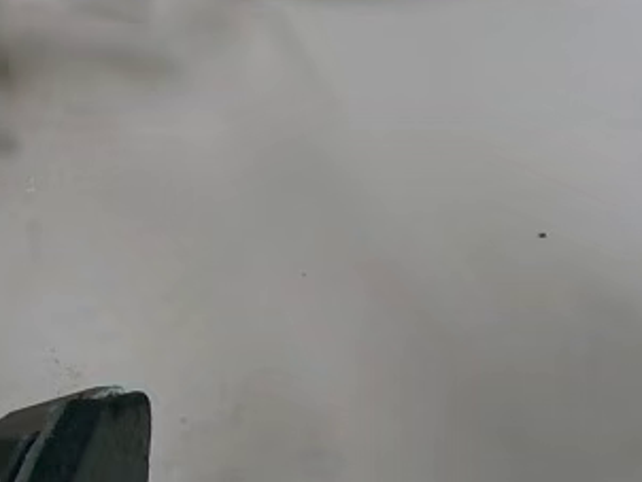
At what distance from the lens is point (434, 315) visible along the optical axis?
18.4cm

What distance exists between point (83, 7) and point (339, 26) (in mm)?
97

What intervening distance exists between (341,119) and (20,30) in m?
0.132

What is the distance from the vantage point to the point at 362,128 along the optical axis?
0.250 metres

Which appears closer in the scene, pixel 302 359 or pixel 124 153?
pixel 302 359

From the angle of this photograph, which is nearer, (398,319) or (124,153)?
(398,319)

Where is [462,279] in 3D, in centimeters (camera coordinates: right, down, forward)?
(3.3, 0.9, 19.3)

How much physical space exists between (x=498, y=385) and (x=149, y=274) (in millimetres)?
86

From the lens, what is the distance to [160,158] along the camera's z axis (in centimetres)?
24.0

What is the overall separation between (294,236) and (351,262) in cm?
1.8

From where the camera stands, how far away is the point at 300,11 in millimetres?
323

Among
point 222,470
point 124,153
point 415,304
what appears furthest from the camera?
point 124,153

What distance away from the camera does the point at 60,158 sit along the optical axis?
0.242 meters

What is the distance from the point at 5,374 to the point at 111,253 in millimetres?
45

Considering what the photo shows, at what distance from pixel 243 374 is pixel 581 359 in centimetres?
7.1

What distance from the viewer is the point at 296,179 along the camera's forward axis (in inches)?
9.00

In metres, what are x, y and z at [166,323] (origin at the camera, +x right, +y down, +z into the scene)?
(-0.034, 0.019, 0.184)

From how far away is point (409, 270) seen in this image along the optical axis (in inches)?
7.74

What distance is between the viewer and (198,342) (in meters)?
0.178

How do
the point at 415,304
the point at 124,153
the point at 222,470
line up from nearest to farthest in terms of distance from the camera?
the point at 222,470 → the point at 415,304 → the point at 124,153

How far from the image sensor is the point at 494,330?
17.9 centimetres

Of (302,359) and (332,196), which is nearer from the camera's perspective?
(302,359)

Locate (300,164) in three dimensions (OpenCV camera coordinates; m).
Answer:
(-0.006, -0.021, 0.235)
